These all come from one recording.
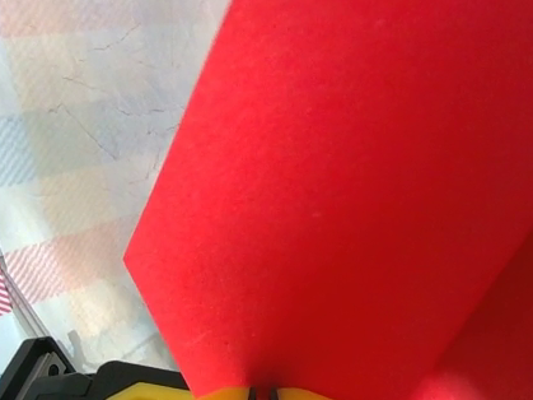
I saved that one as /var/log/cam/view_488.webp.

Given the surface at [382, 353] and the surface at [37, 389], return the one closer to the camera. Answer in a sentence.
Pretty sure it's the surface at [382, 353].
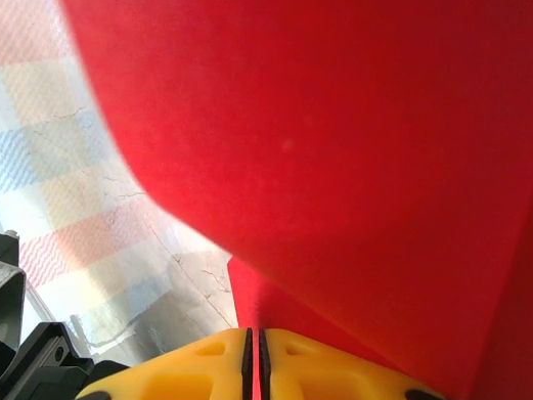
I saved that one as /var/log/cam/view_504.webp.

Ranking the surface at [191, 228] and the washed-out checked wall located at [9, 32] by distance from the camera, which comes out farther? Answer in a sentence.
That would be the washed-out checked wall located at [9, 32].
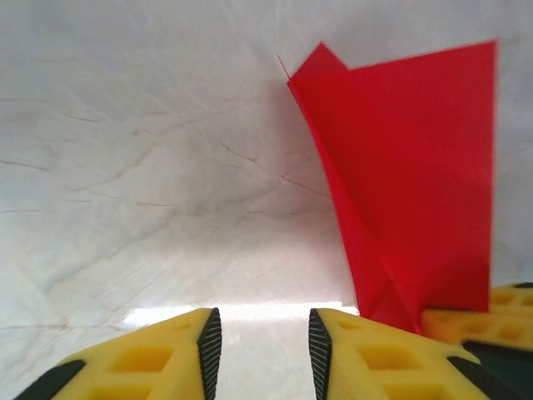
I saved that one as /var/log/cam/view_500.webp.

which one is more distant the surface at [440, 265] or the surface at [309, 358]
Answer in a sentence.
The more distant is the surface at [309, 358].
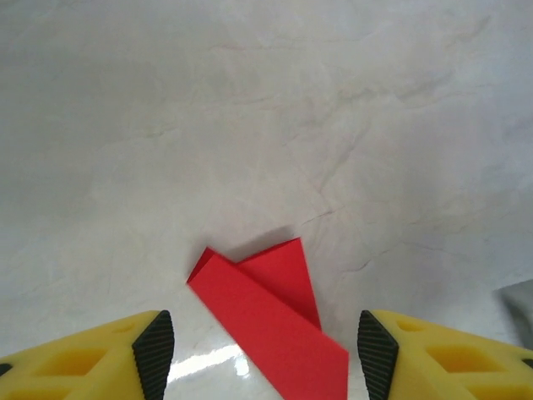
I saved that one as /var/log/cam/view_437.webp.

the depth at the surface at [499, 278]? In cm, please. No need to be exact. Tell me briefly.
About 37 cm from the camera.
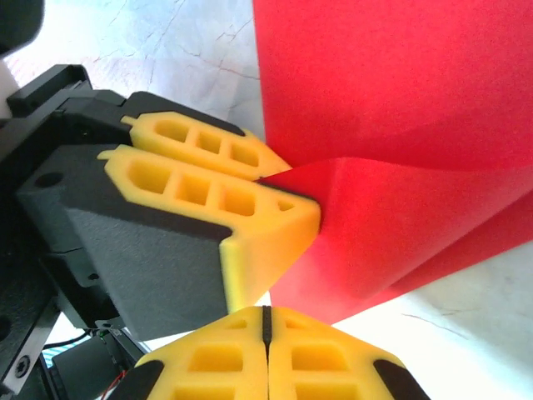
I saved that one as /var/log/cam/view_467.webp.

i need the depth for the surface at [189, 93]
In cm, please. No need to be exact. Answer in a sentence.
I'd say 15 cm.
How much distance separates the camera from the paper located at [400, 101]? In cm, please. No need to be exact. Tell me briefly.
Around 8 cm.
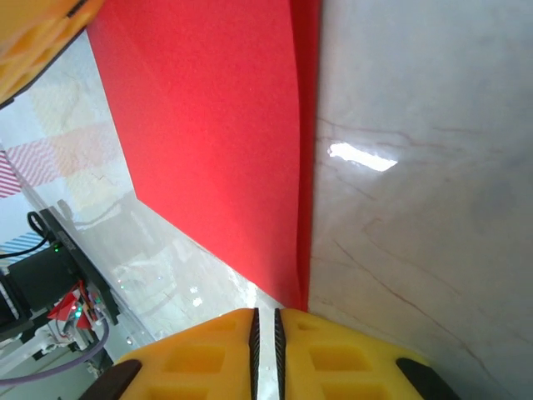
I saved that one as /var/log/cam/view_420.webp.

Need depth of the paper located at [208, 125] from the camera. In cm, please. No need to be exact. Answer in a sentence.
That's 8 cm.
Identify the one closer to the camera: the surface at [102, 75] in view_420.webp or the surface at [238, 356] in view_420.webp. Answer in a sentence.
The surface at [238, 356] in view_420.webp is in front.
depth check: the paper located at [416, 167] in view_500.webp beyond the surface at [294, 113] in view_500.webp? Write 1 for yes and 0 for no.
0
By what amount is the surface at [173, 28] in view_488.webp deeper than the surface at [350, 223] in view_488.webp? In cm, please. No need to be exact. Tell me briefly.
6 cm, approximately.
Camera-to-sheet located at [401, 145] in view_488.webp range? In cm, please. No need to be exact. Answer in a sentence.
It's about 7 cm away.
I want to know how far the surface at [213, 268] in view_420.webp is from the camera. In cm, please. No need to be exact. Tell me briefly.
Around 12 cm.
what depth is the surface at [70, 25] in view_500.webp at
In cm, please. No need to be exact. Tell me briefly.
Estimated at 13 cm.
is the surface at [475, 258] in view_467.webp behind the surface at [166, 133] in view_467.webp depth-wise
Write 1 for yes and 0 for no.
0
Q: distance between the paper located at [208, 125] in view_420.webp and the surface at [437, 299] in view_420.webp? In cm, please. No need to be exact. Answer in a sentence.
It's about 6 cm.
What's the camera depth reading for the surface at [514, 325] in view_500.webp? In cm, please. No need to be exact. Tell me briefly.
11 cm or so.
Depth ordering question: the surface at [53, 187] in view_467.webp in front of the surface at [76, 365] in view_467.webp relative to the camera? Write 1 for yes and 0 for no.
1
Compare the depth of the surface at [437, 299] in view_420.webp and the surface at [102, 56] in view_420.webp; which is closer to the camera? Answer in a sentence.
The surface at [437, 299] in view_420.webp is closer to the camera.
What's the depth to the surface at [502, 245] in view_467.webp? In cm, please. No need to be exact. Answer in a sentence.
The depth is 7 cm.
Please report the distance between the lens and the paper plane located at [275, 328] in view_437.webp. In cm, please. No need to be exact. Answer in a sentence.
I'd say 20 cm.
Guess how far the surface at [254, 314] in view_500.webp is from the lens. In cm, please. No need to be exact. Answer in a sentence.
The depth is 15 cm.
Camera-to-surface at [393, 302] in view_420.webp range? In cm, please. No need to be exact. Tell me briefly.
About 6 cm from the camera.
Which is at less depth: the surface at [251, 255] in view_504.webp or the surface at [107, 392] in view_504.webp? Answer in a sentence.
It looks like the surface at [107, 392] in view_504.webp is nearer.
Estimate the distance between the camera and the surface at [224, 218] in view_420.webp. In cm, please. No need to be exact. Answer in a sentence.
The surface at [224, 218] in view_420.webp sits about 9 cm away.
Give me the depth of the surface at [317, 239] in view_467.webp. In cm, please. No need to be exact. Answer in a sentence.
I'd say 11 cm.
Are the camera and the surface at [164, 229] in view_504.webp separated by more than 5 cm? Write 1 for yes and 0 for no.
1
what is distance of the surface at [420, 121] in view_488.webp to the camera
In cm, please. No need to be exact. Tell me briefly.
Maybe 7 cm.
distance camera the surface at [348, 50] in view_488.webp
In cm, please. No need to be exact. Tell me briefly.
Close to 7 cm.
